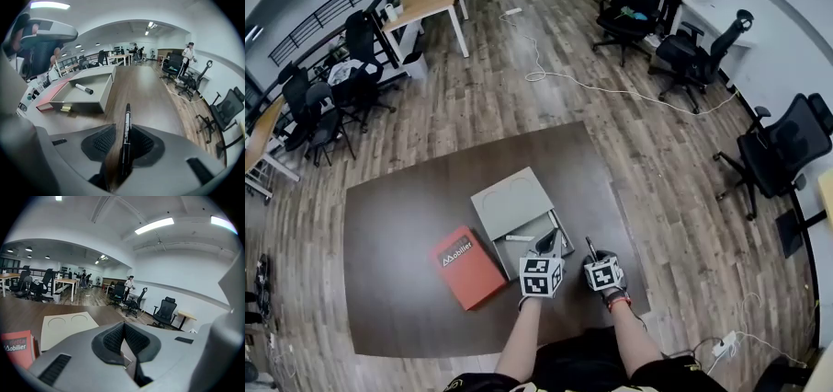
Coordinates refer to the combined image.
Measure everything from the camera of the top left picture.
Along the depth axis, the spot at <166, 96> lies beyond the box seen at <100, 99> by 0.05 metres.
The distance from the camera to the worktop seen at <153, 92> comes out to 0.19 metres.
From where the picture was taken, the spot at <111, 109> is about 0.15 metres away.
Taking depth into account, the box seen at <100, 99> and the worktop seen at <153, 92> are 0.17 metres apart.
The range from the camera to the spot at <81, 73> is 0.26 metres.
The camera is separated from the spot at <164, 103> by 0.15 metres.
